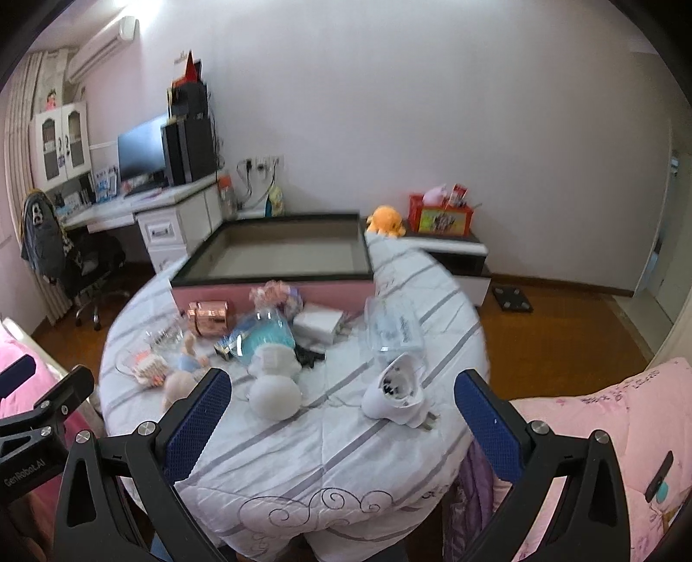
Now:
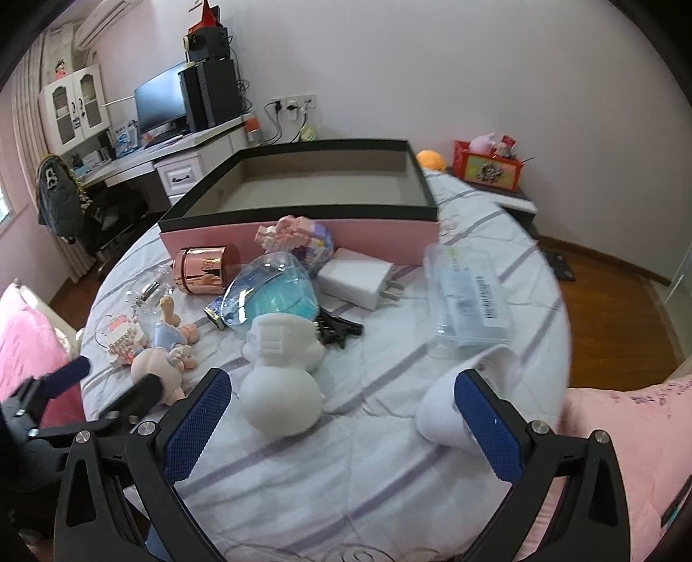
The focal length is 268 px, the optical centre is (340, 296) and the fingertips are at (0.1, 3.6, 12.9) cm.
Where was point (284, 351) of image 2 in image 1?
[277, 366]
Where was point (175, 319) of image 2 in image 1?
[193, 352]
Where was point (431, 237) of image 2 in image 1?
[370, 292]
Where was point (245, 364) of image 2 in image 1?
[249, 379]
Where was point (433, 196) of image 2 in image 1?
[371, 264]
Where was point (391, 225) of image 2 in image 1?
[342, 287]
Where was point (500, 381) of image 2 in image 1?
[412, 377]
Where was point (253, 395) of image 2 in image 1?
[259, 392]
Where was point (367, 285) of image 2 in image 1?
[326, 327]
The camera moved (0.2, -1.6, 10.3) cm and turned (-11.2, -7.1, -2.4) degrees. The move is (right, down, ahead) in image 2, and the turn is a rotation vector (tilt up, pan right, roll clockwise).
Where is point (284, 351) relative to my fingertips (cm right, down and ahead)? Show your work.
Match in image 1: (277, 366)
Lens distortion: small
Without the rotation = (277, 366) rotated by (11.2, 7.1, 2.4) degrees = (311, 309)
Shift in y = 309 − 351 = -42 px
Pixels from centre = 309 − 296 = 13 px
Depth = (focal length × move down − pixels from centre × move ahead) ÷ shift = (268 × (-1.6) − 13 × 10.3) ÷ (-42) = (-428.8 − 133.9) ÷ (-42) = -562.7 ÷ (-42) = 13.4 cm
Right of the camera = (x − centre x) × depth ÷ focal length = (284 − 340) × 13.4 ÷ 268 = -2.8 cm
Down from the camera = (y − centre y) × depth ÷ focal length = (351 − 296) × 13.4 ÷ 268 = 2.8 cm
Offset = (right, down, depth) − fingertips = (-2.8, 2.8, 13.4) − (0.1, 3.6, 12.9) = (-2.9, -0.8, 0.5) cm
Between the fingers? maybe
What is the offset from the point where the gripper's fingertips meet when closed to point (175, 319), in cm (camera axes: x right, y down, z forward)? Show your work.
Match in image 1: (193, 352)
Lens distortion: significant, but it mostly cancels in the depth
Without the rotation = (193, 352) rotated by (11.2, 7.1, 2.4) degrees = (235, 292)
Shift in x = 235 − 175 = 60 px
Pixels from centre = 235 − 340 = -105 px
Depth = (focal length × move right − pixels from centre × move ahead) ÷ shift = (268 × 0.2 − (-105) × 10.3) ÷ 60 = (53.6 − (-1081.5)) ÷ 60 = 1135.1 ÷ 60 = 18.9 cm
Right of the camera ≈ -13.7 cm
Down from the camera ≈ 1.9 cm
Offset = (right, down, depth) − fingertips = (-13.7, 1.9, 18.9) − (0.1, 3.6, 12.9) = (-13.8, -1.7, 6.0) cm
Between the fingers? no
